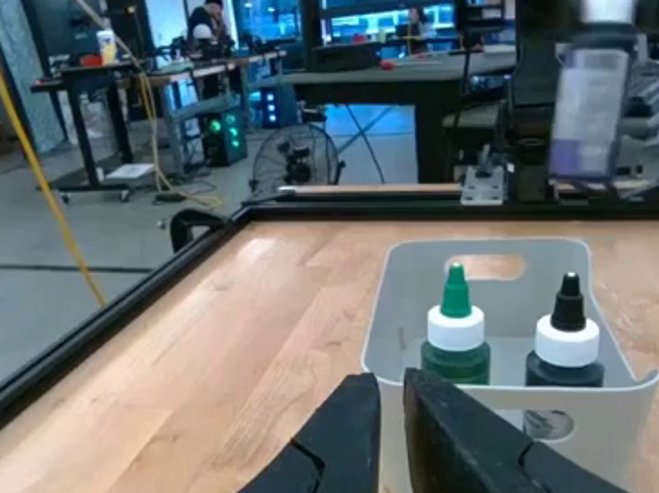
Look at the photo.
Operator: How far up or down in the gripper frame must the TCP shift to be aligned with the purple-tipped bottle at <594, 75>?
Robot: 53 mm up
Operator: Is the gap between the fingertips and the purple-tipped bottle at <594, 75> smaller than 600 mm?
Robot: yes
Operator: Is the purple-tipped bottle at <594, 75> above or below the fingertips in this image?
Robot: above
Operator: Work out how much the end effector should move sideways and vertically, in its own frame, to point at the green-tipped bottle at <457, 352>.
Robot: 51 mm right, 74 mm down
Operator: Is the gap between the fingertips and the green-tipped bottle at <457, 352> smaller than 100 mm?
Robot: no
